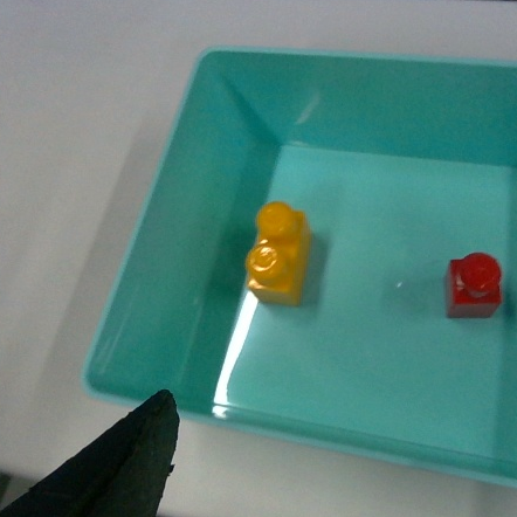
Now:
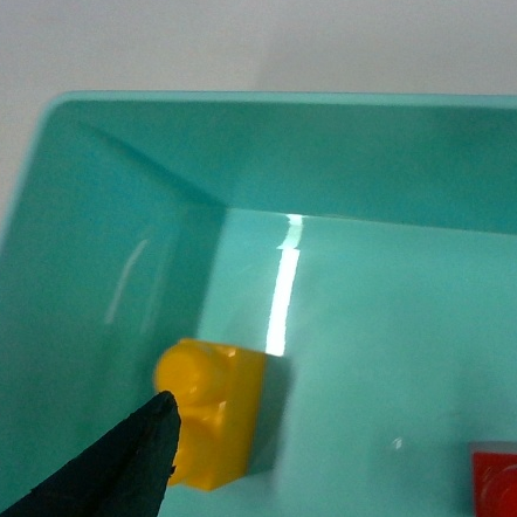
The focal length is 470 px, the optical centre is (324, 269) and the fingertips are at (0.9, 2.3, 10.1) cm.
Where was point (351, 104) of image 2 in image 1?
[371, 59]
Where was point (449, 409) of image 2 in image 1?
[430, 260]
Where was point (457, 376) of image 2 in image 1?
[434, 242]
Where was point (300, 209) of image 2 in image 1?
[328, 146]
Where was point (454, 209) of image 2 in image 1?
[428, 142]
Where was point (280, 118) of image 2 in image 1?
[328, 70]
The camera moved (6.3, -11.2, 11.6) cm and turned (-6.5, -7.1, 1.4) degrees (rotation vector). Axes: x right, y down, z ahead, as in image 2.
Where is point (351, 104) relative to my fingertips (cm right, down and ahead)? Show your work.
In image 1: (371, 59)
Lens distortion: small
With the camera's turn undone = (371, 59) rotated by (6.5, 7.1, -1.4) degrees = (429, -16)
Shift in y = -16 - 104 = -120 px
Pixels from centre = -16 - 269 = -285 px
Depth = (focal length × move down - pixels from centre × move ahead) / shift = (470 × (-11.2) - (-285) × 11.6) / (-120) = (-5264 - (-3306)) / (-120) = -1958 / (-120) = 16.3 cm
Right of the camera = (x - centre x) × depth / focal length = (351 - 324) × 16.3 / 470 = 0.9 cm
Down from the camera = (y - centre y) × depth / focal length = (104 - 269) × 16.3 / 470 = -5.7 cm
Offset = (right, down, depth) - fingertips = (0.9, -5.7, 16.3) - (0.9, 2.3, 10.1) = (0.0, -8.0, 6.2) cm
Would the fingertips close on that exact spot? no
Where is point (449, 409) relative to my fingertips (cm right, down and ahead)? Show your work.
In image 1: (430, 260)
Lens distortion: small
With the camera's turn undone = (430, 260) rotated by (6.5, 7.1, -1.4) degrees = (494, 201)
Shift in y = 201 - 409 = -208 px
Pixels from centre = 201 - 269 = -68 px
Depth = (focal length × move down - pixels from centre × move ahead) / shift = (470 × (-11.2) - (-68) × 11.6) / (-208) = (-5264 - (-788.8)) / (-208) = -4475.2 / (-208) = 21.5 cm
Right of the camera = (x - centre x) × depth / focal length = (449 - 324) × 21.5 / 470 = 5.7 cm
Down from the camera = (y - centre y) × depth / focal length = (409 - 269) × 21.5 / 470 = 6.4 cm
Offset = (right, down, depth) - fingertips = (5.7, 6.4, 21.5) - (0.9, 2.3, 10.1) = (4.8, 4.1, 11.4) cm
Would the fingertips close on that exact spot? no
